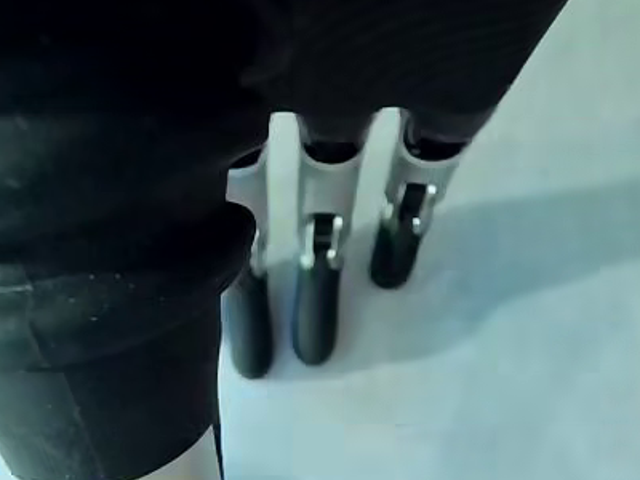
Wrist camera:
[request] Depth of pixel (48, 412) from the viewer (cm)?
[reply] approximately 6.1 cm
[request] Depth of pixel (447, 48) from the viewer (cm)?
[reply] approximately 8.0 cm
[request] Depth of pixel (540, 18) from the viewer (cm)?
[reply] approximately 7.9 cm
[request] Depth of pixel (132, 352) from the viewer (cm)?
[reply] approximately 6.1 cm
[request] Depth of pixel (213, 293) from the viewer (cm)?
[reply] approximately 6.7 cm
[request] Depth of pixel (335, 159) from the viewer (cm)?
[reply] approximately 11.9 cm
